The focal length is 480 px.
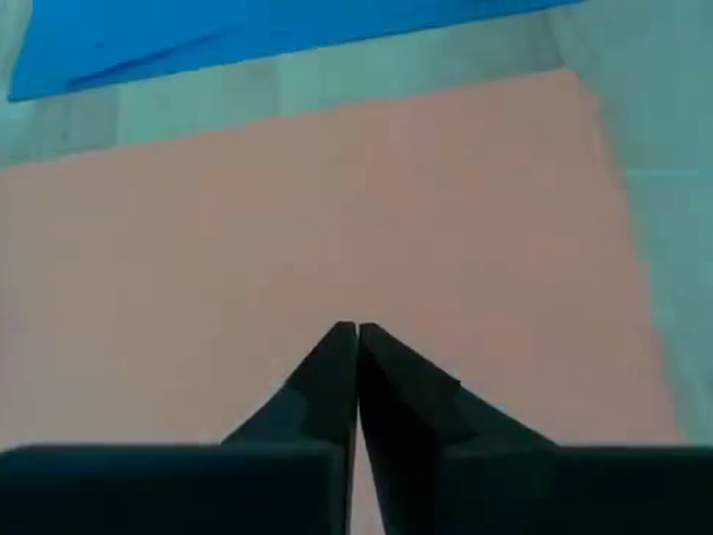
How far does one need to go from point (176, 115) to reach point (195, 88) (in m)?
0.018

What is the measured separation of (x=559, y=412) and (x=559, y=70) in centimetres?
13.9

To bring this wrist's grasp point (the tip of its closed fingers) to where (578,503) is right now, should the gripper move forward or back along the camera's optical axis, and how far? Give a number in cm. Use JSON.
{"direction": "back", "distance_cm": 7.3}

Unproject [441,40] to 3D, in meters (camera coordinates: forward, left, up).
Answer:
(0.226, -0.039, 0.105)

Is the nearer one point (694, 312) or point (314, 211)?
point (694, 312)

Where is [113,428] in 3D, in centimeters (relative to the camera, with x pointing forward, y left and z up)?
(19.0, 10.0, -6.6)

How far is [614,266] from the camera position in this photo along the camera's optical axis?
0.566 ft

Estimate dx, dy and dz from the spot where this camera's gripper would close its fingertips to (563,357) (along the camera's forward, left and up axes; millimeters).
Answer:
(55, -66, -11)

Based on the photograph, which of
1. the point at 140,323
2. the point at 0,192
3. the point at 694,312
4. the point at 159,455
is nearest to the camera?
the point at 159,455

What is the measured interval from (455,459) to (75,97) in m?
0.300

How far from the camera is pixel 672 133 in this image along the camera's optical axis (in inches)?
7.36

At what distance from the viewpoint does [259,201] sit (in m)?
0.212

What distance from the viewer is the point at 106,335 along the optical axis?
205 millimetres

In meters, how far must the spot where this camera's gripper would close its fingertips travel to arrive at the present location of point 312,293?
0.084

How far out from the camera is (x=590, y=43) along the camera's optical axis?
20.9cm

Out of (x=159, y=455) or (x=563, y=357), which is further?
(x=563, y=357)

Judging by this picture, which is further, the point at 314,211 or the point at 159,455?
the point at 314,211

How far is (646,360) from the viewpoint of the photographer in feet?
0.526

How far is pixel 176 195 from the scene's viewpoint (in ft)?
0.736

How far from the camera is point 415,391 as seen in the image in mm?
72

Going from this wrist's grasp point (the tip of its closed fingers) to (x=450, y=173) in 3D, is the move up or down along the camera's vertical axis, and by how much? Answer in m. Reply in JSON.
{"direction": "up", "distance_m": 0.057}

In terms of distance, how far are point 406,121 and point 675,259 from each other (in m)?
0.114

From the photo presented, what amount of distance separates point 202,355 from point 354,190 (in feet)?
0.304

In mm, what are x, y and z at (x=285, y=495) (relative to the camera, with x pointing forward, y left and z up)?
(34, 5, -16)

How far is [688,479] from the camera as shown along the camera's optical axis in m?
0.036

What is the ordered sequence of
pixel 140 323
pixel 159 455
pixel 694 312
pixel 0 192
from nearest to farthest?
pixel 159 455 → pixel 694 312 → pixel 140 323 → pixel 0 192
